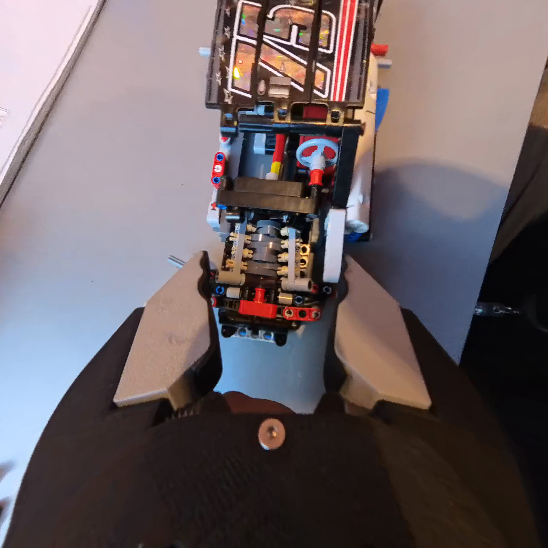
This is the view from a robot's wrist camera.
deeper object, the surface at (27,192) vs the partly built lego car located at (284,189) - The surface at (27,192)
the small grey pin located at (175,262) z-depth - 17 cm
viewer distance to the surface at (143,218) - 17 cm
